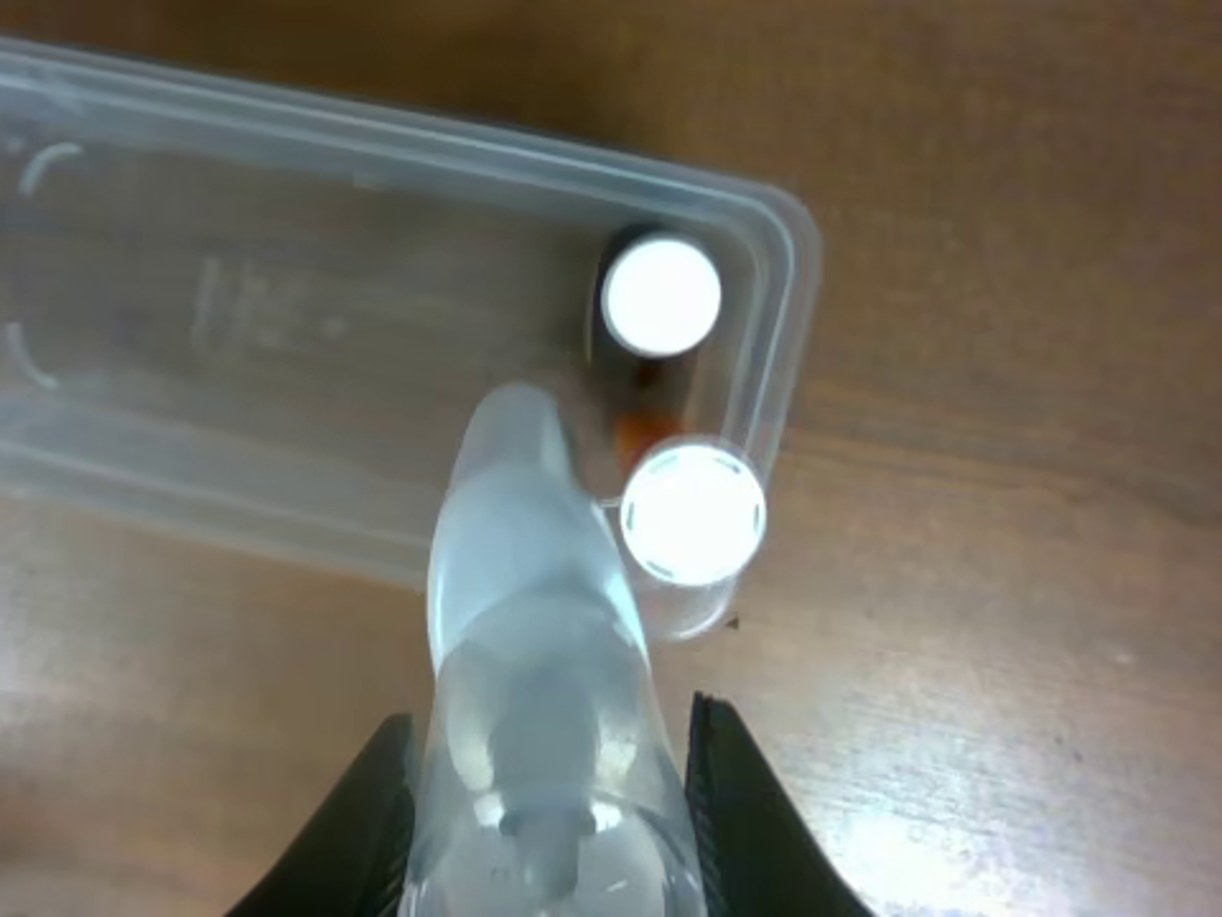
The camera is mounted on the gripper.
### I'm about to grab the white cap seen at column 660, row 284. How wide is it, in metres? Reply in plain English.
About 0.030 metres across.

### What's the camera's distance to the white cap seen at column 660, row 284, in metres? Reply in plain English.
0.215 metres or so.

